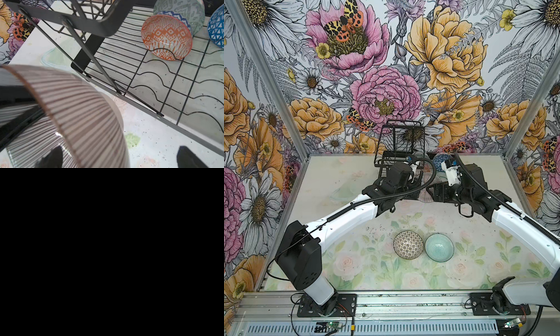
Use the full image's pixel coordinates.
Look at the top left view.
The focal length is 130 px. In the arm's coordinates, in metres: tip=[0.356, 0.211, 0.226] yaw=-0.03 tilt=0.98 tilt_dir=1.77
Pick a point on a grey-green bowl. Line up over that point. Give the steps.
Grey-green bowl: pixel (181, 6)
Spot straight below the gripper: (151, 152)
Gap right in the picture ≈ 0.114 m
Gap up in the picture ≈ 0.307 m
Picture right, in the arm's axes = (cos(yaw), sin(yaw)) = (cos(-0.03), sin(-0.03)) = (1.000, -0.030)
Picture up, in the arm's axes = (-sin(yaw), cos(yaw)) = (0.030, 1.000)
Move = gap right × picture right + gap up × picture up = 0.114 × (1.000, -0.030) + 0.307 × (0.030, 1.000) = (0.123, 0.304) m
Target = tip + move = (0.356, 0.211) + (0.123, 0.304) = (0.479, 0.515) m
Length of the move = √(0.123² + 0.304²) = 0.328 m
Lined up to begin with (within 0.02 m)? 0.328 ≥ 0.02, so no
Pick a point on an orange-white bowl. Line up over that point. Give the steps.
Orange-white bowl: pixel (166, 41)
Spot straight below the gripper: (151, 152)
Gap right in the picture ≈ 0.067 m
Gap up in the picture ≈ 0.238 m
Picture right, in the arm's axes = (cos(yaw), sin(yaw)) = (cos(-0.03), sin(-0.03)) = (1.000, -0.030)
Picture up, in the arm's axes = (-sin(yaw), cos(yaw)) = (0.030, 1.000)
Move = gap right × picture right + gap up × picture up = 0.067 × (1.000, -0.030) + 0.238 × (0.030, 1.000) = (0.074, 0.236) m
Target = tip + move = (0.356, 0.211) + (0.074, 0.236) = (0.430, 0.447) m
Length of the move = √(0.074² + 0.236²) = 0.247 m
Lined up to begin with (within 0.02 m)? 0.247 ≥ 0.02, so no
